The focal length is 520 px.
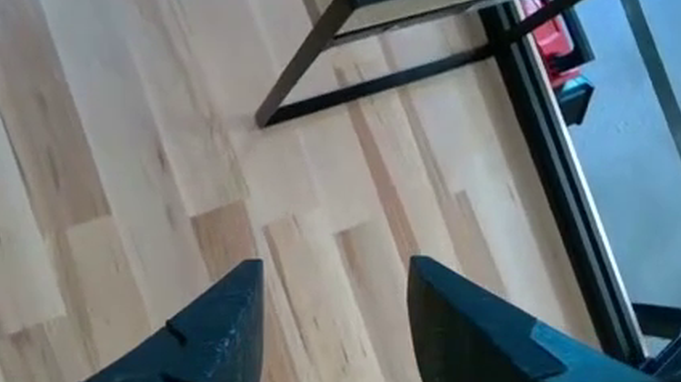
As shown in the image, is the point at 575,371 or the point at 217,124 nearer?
the point at 575,371

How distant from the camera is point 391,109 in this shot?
15.74 inches

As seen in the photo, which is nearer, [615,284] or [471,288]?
[471,288]

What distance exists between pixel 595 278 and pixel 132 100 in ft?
1.237

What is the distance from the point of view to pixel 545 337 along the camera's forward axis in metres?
0.074

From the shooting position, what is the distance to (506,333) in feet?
0.244

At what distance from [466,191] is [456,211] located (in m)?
0.018

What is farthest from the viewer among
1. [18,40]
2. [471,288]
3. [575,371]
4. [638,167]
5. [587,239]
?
[638,167]

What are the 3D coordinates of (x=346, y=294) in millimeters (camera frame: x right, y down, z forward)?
(3, 73, 369)

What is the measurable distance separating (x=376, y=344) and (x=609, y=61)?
1607 mm

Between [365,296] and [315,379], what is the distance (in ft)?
0.219

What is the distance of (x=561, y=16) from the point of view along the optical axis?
3.382 ft

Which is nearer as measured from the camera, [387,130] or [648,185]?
[387,130]

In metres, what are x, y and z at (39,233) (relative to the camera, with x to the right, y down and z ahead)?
(-0.184, 0.026, 0.300)

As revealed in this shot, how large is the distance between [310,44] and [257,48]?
0.463 ft

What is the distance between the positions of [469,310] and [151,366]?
0.048m

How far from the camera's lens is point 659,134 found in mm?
1719

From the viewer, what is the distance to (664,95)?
1.745m

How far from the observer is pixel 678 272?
1.678m

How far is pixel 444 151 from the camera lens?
413mm

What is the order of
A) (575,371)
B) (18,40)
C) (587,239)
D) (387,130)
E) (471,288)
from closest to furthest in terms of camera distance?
(575,371)
(471,288)
(18,40)
(387,130)
(587,239)

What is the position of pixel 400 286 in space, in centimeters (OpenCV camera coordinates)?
(4.3, 6.9, 38.5)

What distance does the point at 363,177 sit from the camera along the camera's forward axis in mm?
385
